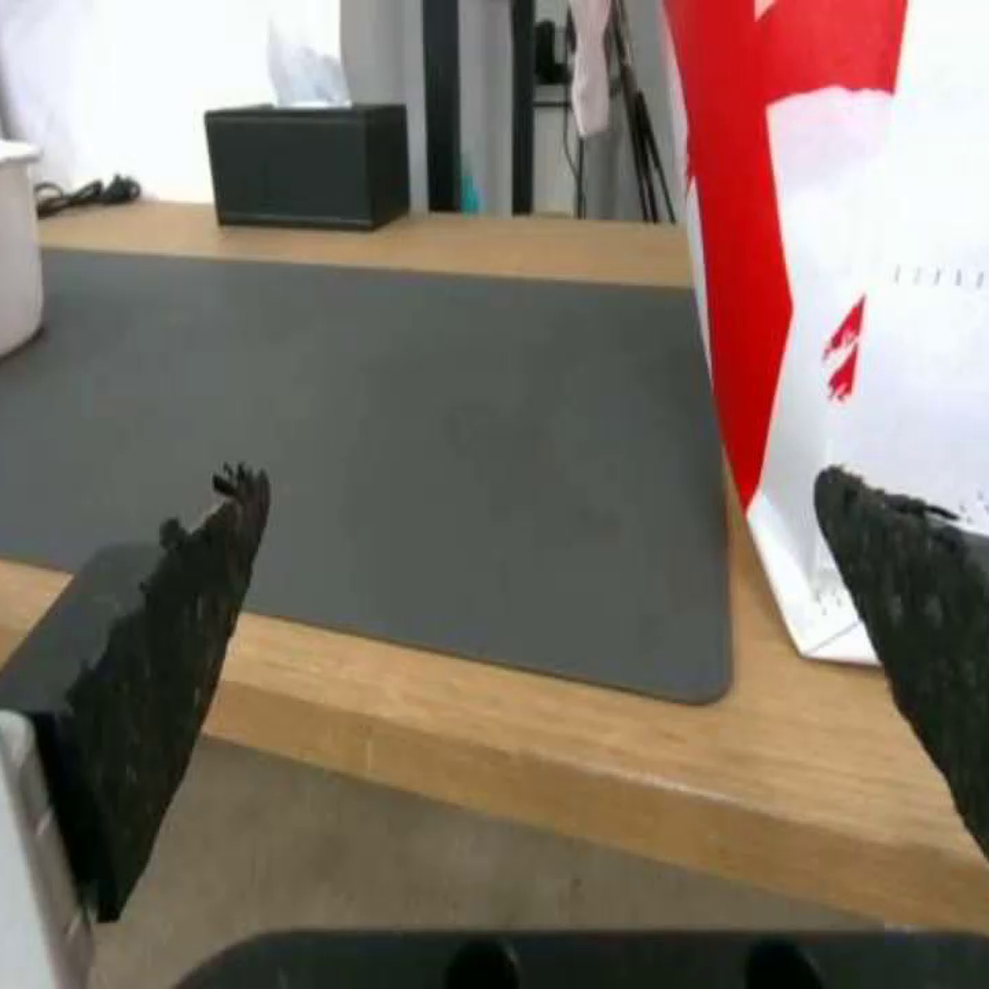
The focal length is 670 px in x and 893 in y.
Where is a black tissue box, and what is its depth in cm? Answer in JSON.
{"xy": [285, 166], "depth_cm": 75.7}
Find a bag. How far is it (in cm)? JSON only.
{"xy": [916, 176], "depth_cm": 19.5}
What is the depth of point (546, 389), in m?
0.424
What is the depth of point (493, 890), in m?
1.156
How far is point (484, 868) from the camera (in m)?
1.185
